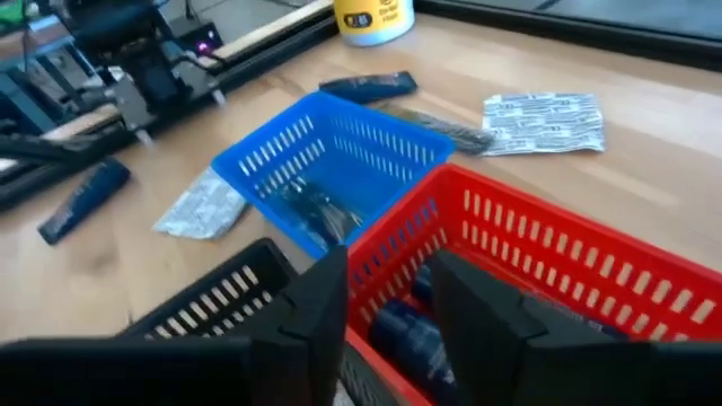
To set a sponge in the same half of the image as the part of the red basket at [621, 281], should the robot put it in the right or left half? right
Rotate the picture 90 degrees clockwise: which edge, top or bottom, is the black basket at [239, 287] now closer to? top
